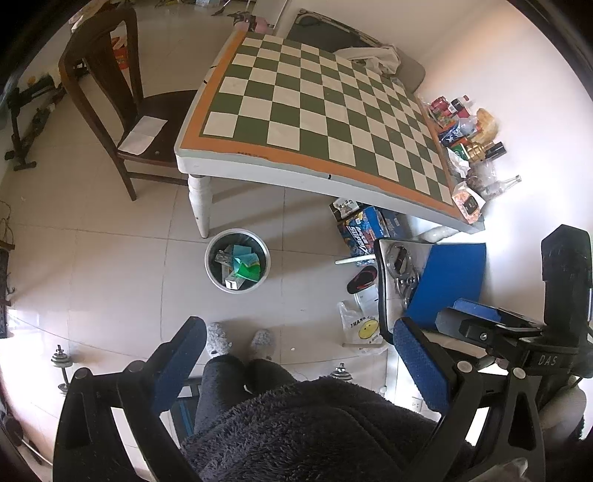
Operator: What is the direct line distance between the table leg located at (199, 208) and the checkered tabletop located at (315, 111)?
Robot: About 429 millimeters
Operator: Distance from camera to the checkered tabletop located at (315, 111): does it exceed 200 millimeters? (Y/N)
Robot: Y
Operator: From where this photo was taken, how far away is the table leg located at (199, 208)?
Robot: About 628 millimeters
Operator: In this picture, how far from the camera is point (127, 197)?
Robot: About 889 millimeters
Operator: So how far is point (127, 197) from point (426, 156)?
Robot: About 1352 millimeters
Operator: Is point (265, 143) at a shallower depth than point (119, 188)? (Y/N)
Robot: Y
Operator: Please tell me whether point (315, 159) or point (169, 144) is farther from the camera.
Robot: Point (169, 144)
